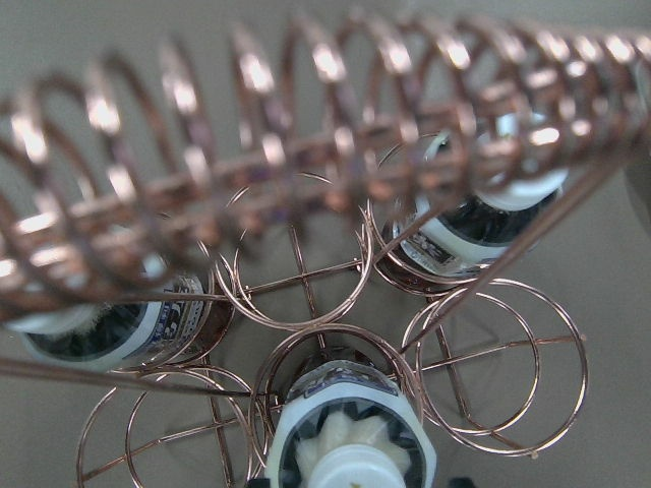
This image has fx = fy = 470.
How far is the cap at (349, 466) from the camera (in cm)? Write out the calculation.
Physical span ~ 2.7 cm
Opposite edges: (315, 466), (395, 466)
Span in the image = 395 - 315 = 80 px
Depth = focal length * physical span / span in the image = 470 * 2.7 / 80 = 15.9 cm
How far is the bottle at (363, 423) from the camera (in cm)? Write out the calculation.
Physical span ~ 5.7 cm
Opposite edges: (279, 423), (419, 423)
Span in the image = 419 - 279 = 140 px
Depth = focal length * physical span / span in the image = 470 * 5.7 / 140 = 19.1 cm
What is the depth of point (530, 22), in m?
0.412
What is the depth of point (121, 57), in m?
0.405
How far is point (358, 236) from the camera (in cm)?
35.0
